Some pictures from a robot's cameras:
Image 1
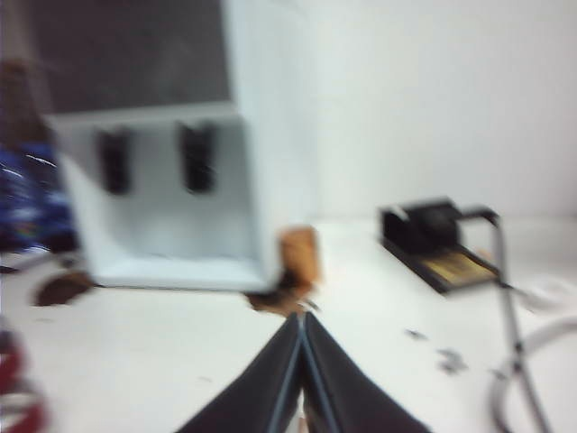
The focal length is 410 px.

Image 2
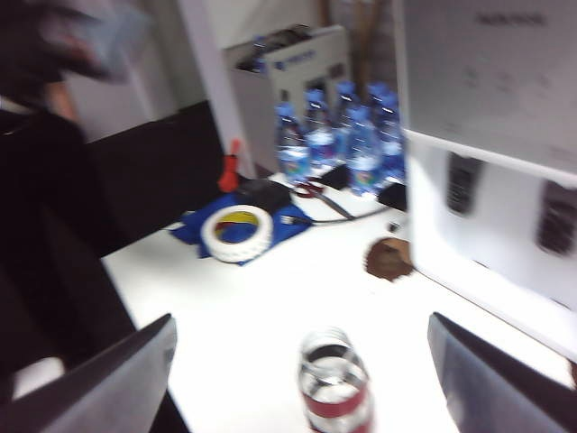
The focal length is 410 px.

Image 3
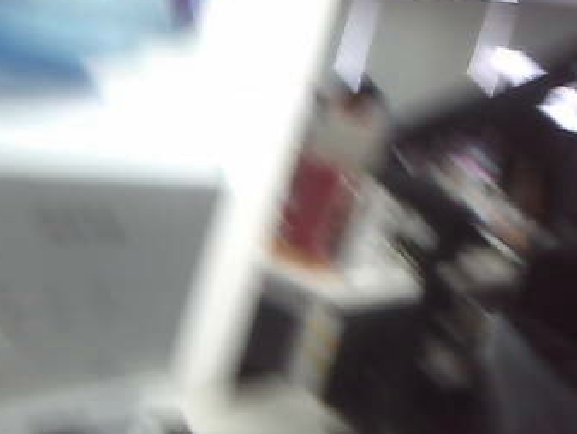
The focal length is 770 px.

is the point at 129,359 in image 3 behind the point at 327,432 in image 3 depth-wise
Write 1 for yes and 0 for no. 0
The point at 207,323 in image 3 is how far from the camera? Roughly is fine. 107 centimetres.
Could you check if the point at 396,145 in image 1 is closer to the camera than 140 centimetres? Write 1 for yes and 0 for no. 1
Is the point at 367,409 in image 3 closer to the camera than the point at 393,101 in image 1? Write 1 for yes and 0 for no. 0
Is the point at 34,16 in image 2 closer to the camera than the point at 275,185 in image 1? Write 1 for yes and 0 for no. 1
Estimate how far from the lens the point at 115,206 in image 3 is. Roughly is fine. 47 centimetres.
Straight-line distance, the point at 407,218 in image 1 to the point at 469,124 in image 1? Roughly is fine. 22 centimetres.
